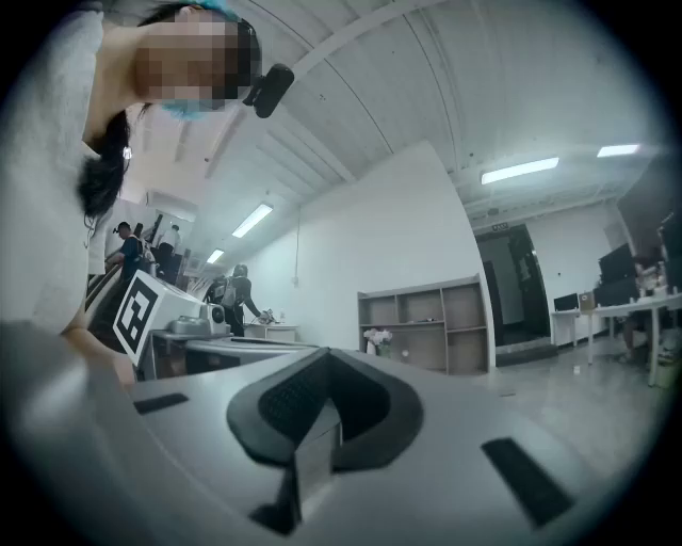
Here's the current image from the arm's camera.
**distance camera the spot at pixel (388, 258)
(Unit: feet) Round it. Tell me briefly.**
5 feet, roughly.

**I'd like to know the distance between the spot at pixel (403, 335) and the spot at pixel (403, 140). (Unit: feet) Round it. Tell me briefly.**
I'd say 7 feet.

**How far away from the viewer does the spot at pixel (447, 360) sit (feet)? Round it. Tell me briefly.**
Looks like 3 feet.

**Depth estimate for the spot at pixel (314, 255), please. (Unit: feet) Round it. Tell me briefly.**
The spot at pixel (314, 255) sits about 7 feet away.

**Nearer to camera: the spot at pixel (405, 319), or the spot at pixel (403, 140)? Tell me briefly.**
The spot at pixel (405, 319) is in front.

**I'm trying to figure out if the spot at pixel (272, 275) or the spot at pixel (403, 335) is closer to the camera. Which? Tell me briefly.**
The spot at pixel (403, 335) is nearer the lens.

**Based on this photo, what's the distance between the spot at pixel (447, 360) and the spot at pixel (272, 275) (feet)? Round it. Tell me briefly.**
Looks like 8 feet.

